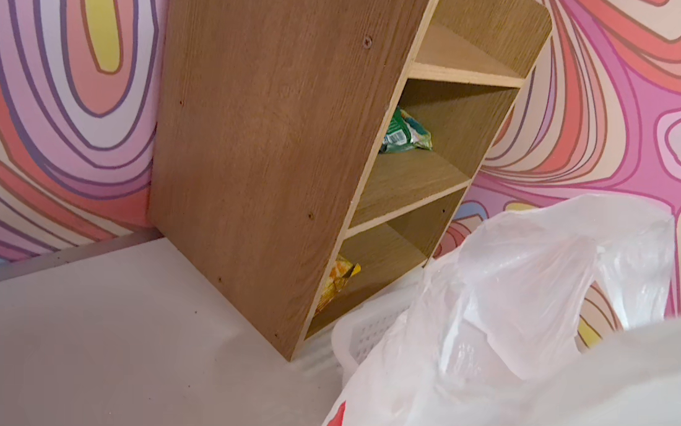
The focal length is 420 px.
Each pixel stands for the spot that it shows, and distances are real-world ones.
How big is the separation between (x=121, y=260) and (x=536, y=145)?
593 millimetres

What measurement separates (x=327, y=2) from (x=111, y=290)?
353 millimetres

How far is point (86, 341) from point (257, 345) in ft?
0.498

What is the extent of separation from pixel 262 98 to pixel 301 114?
4.8 centimetres

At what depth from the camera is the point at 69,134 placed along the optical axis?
1.590 feet

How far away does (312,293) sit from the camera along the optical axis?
1.401ft

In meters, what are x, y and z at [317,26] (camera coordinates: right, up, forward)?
(-0.013, 0.137, 0.356)

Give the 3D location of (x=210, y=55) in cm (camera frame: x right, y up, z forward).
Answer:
(-11.7, 13.8, 44.6)

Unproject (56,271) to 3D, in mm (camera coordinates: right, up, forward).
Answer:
(-282, -60, 489)

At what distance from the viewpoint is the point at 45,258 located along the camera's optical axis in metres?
0.512

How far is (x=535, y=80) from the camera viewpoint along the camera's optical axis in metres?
0.629

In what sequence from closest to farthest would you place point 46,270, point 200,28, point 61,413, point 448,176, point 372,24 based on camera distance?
point 372,24, point 61,413, point 200,28, point 46,270, point 448,176

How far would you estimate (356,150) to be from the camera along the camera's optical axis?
0.356 metres

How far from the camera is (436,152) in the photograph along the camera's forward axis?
0.646m

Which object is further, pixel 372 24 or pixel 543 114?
pixel 543 114

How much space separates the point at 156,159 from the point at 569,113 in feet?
1.867

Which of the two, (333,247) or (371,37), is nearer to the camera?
(371,37)

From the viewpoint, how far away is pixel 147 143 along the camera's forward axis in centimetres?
54.7

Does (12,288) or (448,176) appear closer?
(12,288)

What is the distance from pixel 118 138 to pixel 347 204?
29.0 cm

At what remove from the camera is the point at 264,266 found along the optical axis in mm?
466

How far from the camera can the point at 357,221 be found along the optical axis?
1.369 ft

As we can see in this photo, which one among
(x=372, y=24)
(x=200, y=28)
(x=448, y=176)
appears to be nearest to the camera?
(x=372, y=24)
